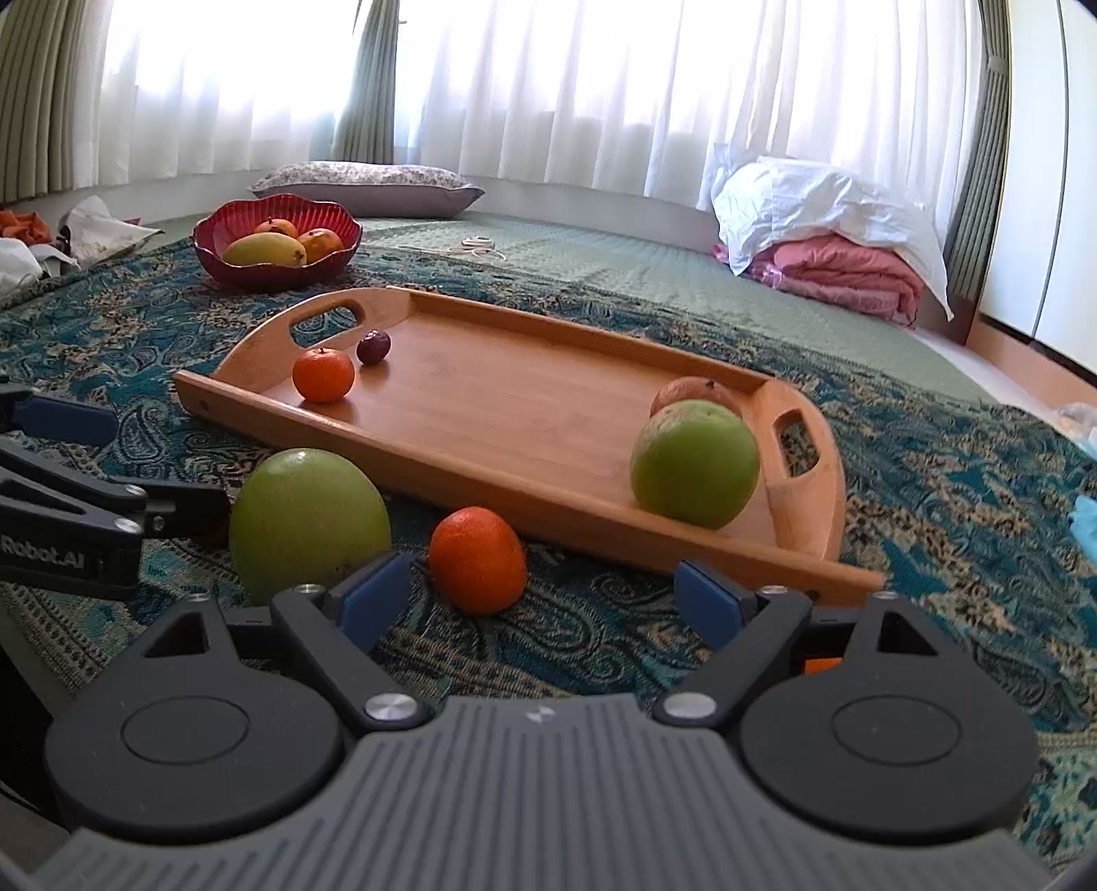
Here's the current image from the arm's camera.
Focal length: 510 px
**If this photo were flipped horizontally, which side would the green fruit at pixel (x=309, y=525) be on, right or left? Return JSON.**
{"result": "right"}

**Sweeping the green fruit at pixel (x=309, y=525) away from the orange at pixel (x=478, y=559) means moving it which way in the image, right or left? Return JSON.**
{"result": "left"}

